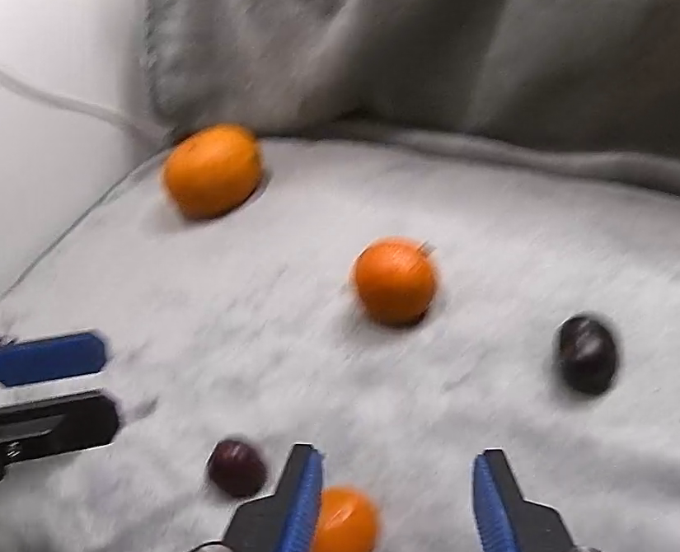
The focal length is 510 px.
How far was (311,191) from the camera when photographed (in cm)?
33.3

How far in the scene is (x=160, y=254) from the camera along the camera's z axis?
13.21 inches

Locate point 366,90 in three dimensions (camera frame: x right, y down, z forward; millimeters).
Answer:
(16, -130, 339)

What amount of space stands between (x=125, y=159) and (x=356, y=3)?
0.982ft

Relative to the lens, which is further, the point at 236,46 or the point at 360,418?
the point at 236,46

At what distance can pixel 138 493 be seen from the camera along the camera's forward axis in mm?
189

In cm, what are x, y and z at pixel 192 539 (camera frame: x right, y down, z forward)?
(-5.7, 9.6, 16.5)

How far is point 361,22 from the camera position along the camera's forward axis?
28.9cm

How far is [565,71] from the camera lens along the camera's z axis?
0.796ft

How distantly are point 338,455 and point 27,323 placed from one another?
0.917 feet

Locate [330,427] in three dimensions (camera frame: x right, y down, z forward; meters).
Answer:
(-0.004, 0.058, 0.191)

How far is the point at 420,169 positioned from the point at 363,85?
2.98 inches

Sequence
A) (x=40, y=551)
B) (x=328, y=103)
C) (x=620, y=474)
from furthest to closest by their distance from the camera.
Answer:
(x=328, y=103) > (x=40, y=551) > (x=620, y=474)

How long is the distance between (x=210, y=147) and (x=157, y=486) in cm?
22.4

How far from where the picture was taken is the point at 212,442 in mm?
201

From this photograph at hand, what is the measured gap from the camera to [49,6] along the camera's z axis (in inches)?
14.34

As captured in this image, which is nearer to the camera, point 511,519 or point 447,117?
point 511,519

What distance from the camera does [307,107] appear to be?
366 mm

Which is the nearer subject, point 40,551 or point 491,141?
point 40,551

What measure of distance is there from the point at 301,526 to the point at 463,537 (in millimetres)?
75

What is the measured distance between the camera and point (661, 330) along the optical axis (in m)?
0.175

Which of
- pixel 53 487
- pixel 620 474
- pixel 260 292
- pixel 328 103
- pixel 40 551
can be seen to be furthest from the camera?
pixel 328 103
